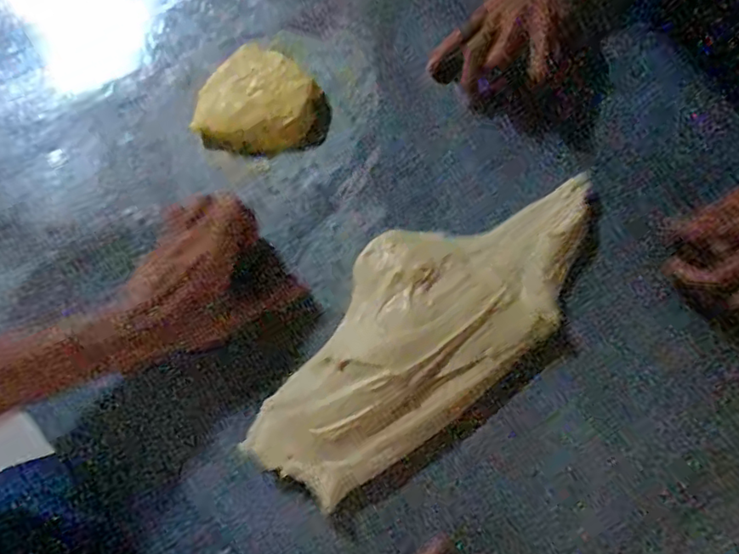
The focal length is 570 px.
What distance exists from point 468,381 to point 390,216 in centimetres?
15.6

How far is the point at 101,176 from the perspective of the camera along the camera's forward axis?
0.49 meters

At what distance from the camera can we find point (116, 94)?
20.19 inches

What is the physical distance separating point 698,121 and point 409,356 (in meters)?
0.32

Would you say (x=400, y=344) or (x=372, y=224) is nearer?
(x=400, y=344)

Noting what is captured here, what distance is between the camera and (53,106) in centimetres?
51.4

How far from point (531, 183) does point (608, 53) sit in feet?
0.43

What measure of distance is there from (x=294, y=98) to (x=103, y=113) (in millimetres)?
170

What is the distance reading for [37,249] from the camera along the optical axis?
1.574 feet

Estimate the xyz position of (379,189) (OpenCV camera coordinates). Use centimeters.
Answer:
(0.9, -7.7, 50.4)

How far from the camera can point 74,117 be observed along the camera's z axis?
507mm

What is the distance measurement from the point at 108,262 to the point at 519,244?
1.128 feet

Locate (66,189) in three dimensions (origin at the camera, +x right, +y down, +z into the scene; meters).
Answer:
(-0.258, -0.074, 0.491)

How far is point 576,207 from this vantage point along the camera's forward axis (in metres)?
0.49

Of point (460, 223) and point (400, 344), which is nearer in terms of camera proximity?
point (400, 344)

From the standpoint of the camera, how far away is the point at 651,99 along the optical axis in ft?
1.59

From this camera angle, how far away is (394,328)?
1.443 feet

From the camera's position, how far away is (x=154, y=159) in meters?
0.50

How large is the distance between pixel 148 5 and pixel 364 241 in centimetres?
31.0

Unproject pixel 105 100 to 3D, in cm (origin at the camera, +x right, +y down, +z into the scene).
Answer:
(-23.4, -15.6, 51.1)

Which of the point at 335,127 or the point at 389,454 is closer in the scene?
the point at 389,454
